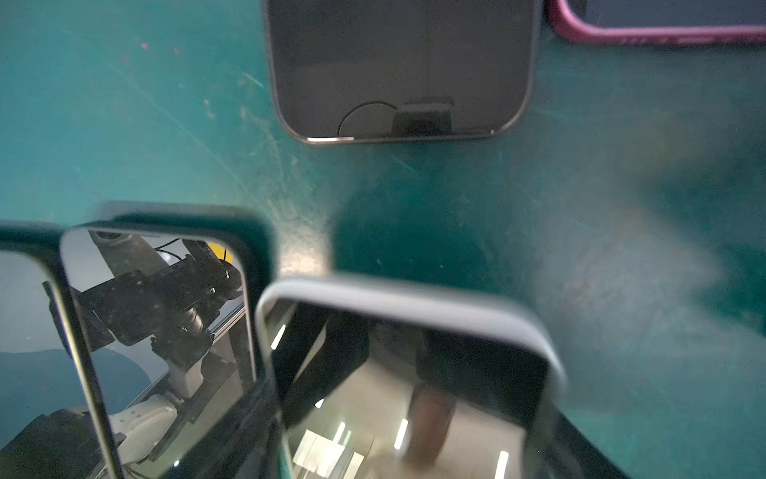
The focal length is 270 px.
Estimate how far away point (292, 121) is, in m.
0.082
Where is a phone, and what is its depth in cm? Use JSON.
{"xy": [395, 70], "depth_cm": 7.4}
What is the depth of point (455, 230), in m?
0.087
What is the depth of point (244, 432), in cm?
6.7
